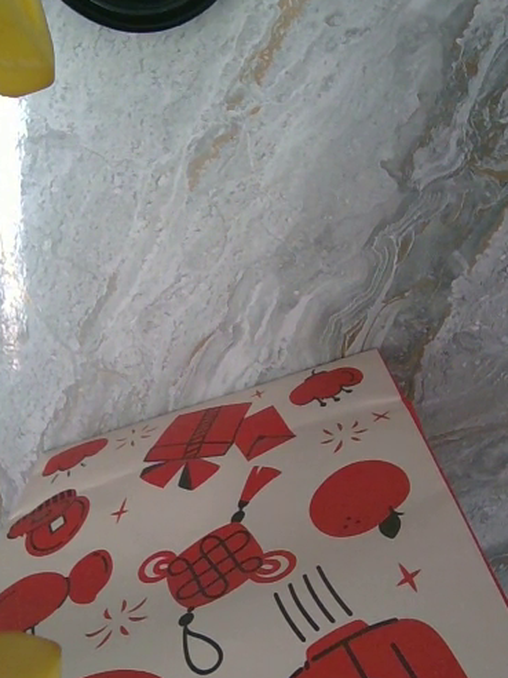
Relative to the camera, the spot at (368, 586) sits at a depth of 167 millimeters.
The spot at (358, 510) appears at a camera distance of 198 millimeters.
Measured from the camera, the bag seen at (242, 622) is 170 millimeters away.
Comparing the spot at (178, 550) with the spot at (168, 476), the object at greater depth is the spot at (168, 476).
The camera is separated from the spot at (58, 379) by 300 millimeters.
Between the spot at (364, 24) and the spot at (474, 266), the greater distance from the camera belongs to the spot at (474, 266).
